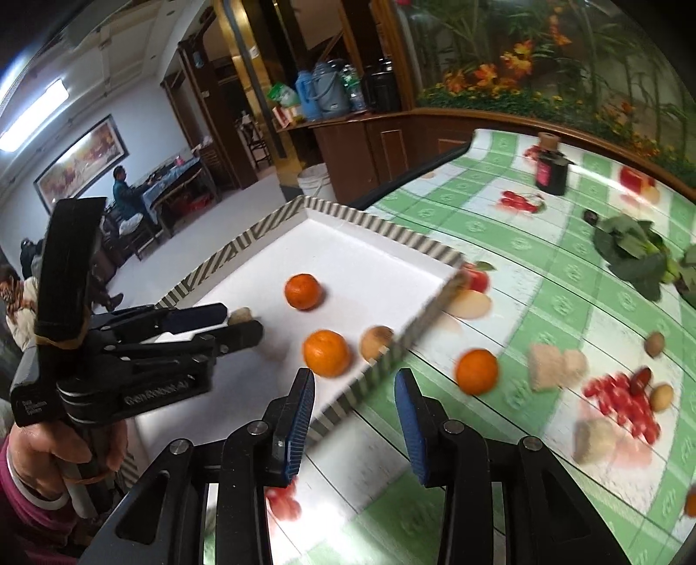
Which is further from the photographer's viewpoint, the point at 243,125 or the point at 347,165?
the point at 243,125

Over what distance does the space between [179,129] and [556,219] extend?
17.113 feet

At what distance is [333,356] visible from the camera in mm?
176

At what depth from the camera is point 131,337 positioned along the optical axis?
140mm

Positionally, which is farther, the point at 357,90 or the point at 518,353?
the point at 357,90

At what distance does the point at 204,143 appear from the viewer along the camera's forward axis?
3.015 metres

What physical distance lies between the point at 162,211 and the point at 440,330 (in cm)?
397.6

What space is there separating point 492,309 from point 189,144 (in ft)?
16.712

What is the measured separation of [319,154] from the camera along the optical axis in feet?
5.937

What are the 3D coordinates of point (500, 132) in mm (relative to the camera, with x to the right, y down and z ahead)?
(294, -347, 381)

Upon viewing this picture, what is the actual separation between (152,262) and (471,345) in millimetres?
3429

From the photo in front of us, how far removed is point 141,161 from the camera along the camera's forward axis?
2.863 m

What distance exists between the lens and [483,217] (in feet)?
0.924

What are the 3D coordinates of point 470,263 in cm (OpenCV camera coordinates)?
(11.7, -4.4, 23.9)

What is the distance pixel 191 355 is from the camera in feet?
0.384

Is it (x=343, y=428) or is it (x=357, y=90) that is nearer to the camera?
(x=343, y=428)

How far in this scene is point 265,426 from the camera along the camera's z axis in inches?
2.93

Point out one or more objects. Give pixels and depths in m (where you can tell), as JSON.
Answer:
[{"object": "green checked desk", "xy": [543, 299], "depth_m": 0.189}, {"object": "small brown fruit", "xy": [377, 343]}, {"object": "white tray", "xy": [370, 260], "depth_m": 0.263}]
